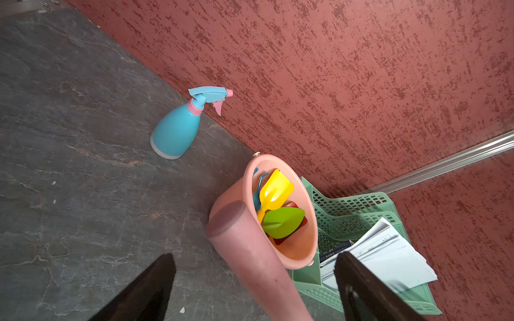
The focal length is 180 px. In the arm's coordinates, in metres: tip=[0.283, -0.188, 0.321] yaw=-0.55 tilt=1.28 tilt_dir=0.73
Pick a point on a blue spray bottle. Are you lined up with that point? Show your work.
Blue spray bottle: pixel (174, 134)
Going straight down, the gripper lands at: (110, 299)
Gap right in the picture ≈ -0.015 m (measured in the arm's xy plane; from this camera angle, the point appears right of the landing spot)
Gap up in the picture ≈ 0.262 m
Picture right, in the arm's axes = (cos(yaw), sin(yaw)) = (cos(-0.55), sin(-0.55)) = (0.853, -0.523)
Picture up, in the arm's axes = (-sin(yaw), cos(yaw)) = (0.523, 0.853)
Move = gap right × picture right + gap up × picture up = -0.015 × (0.853, -0.523) + 0.262 × (0.523, 0.853) = (0.124, 0.231) m
Target = tip + move = (0.283, -0.188) + (0.124, 0.231) = (0.407, 0.043) m
Length of the move = √(0.124² + 0.231²) = 0.262 m
Lined up (within 0.02 m)? 0.262 ≥ 0.02, so no
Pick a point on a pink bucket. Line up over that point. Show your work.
Pink bucket: pixel (295, 252)
Going straight down, the gripper lands at: (110, 299)
Gap right in the picture ≈ 0.261 m
Gap up in the picture ≈ 0.077 m
Picture right, in the arm's axes = (cos(yaw), sin(yaw)) = (cos(-0.55), sin(-0.55)) = (0.853, -0.523)
Picture up, in the arm's axes = (-sin(yaw), cos(yaw)) = (0.523, 0.853)
Move = gap right × picture right + gap up × picture up = 0.261 × (0.853, -0.523) + 0.077 × (0.523, 0.853) = (0.263, -0.071) m
Target = tip + move = (0.283, -0.188) + (0.263, -0.071) = (0.546, -0.259) m
Length of the move = √(0.263² + (-0.071)²) = 0.272 m
Lined up before the move (within 0.02 m)? 0.272 ≥ 0.02, so no
